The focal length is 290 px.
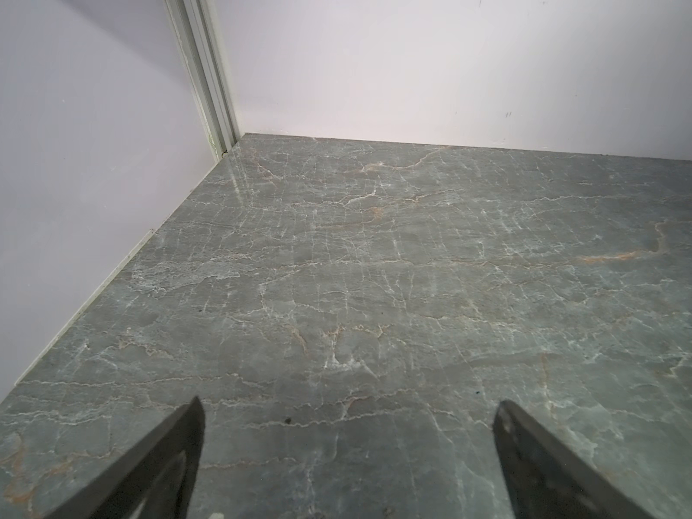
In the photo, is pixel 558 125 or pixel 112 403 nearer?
pixel 112 403

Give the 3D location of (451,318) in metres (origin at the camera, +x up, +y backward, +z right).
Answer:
(-0.041, -0.223, 0.079)

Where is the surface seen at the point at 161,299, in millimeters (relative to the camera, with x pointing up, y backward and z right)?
(-31, -238, -152)

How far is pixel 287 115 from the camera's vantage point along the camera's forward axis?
42.7cm

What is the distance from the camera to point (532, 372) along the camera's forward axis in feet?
0.640

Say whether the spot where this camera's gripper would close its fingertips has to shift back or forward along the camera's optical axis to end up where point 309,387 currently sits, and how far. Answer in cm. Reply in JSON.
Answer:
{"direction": "forward", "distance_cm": 9.5}

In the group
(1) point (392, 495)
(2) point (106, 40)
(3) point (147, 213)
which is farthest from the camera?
(3) point (147, 213)

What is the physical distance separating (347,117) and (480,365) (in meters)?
0.346

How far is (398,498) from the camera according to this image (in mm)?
152

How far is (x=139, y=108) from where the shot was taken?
313 millimetres

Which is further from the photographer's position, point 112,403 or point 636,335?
point 636,335

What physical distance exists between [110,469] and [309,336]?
0.152 metres

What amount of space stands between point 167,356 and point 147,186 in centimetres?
21.7

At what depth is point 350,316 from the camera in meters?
0.225

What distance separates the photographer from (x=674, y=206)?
0.309 m

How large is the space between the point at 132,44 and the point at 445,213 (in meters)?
0.367

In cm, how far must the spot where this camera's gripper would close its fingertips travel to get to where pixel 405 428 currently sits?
9.7

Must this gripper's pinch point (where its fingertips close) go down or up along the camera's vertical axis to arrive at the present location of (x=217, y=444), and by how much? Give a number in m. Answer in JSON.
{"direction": "down", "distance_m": 0.051}

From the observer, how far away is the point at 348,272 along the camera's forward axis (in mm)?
256

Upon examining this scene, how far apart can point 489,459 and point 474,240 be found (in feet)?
0.564

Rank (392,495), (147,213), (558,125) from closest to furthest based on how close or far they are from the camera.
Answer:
(392,495), (147,213), (558,125)

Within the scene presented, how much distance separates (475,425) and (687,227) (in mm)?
302

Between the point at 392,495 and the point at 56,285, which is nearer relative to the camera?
the point at 392,495

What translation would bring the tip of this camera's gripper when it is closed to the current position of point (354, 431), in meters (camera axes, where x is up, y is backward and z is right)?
(-0.045, -0.078, 0.007)

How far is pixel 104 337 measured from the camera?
215mm

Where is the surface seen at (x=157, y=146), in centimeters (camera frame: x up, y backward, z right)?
(12.6, -34.2, -22.5)

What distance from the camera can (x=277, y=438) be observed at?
0.562 feet
